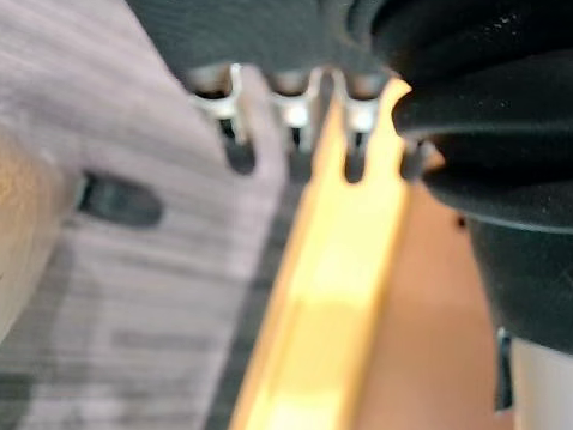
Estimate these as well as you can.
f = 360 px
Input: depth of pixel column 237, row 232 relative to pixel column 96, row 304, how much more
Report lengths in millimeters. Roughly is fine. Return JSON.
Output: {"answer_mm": 108}
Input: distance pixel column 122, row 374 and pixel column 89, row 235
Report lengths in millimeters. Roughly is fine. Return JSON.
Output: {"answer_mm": 222}
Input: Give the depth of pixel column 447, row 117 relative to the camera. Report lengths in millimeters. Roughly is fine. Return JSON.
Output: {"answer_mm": 61}
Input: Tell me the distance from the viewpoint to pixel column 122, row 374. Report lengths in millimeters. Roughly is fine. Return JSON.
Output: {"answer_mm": 568}
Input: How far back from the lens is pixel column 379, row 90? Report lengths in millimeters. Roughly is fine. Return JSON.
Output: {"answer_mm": 131}
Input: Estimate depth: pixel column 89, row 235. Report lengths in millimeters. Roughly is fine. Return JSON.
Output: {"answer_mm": 540}
